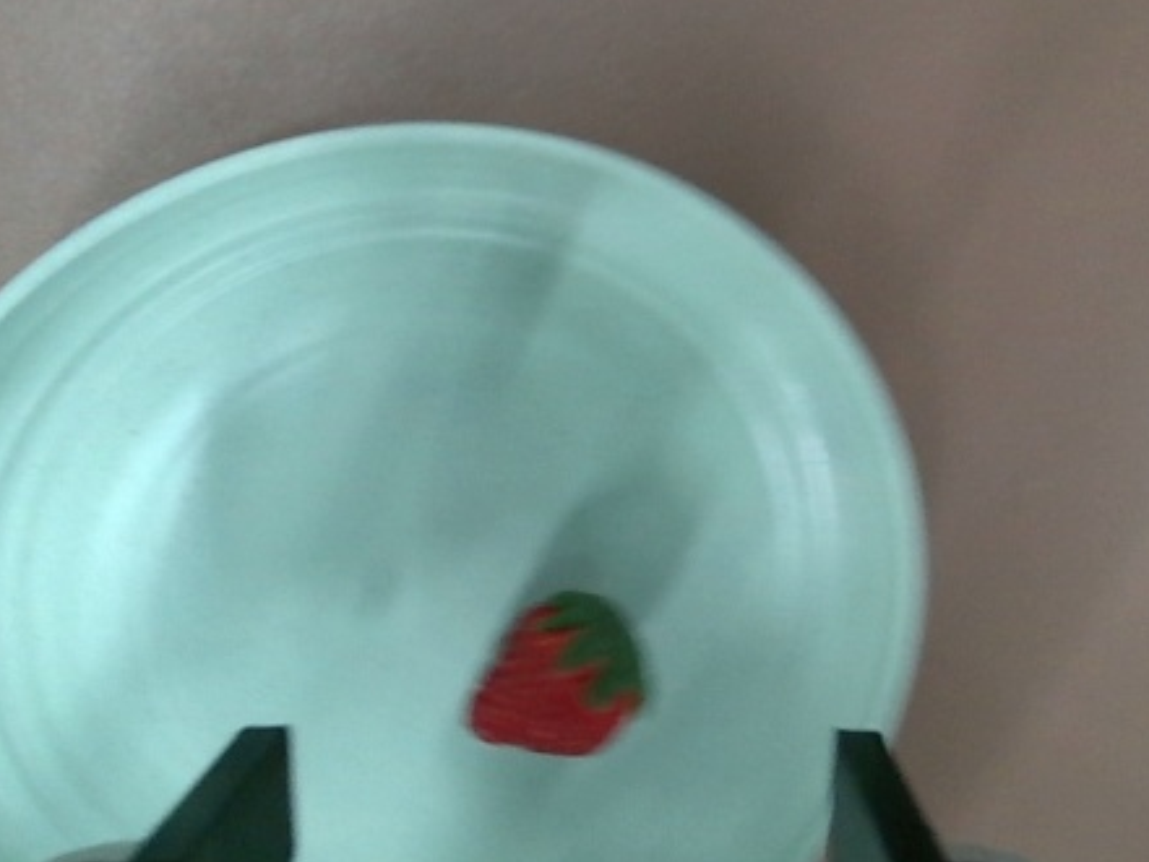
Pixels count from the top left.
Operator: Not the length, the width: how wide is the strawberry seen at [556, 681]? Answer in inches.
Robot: Roughly 1.2 in.
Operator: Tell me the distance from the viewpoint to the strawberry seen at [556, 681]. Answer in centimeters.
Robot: Roughly 19.4 cm.
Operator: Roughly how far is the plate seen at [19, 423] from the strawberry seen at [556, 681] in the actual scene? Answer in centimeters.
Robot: Roughly 10.7 cm.
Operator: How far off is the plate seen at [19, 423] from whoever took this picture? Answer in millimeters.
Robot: Roughly 176 mm.
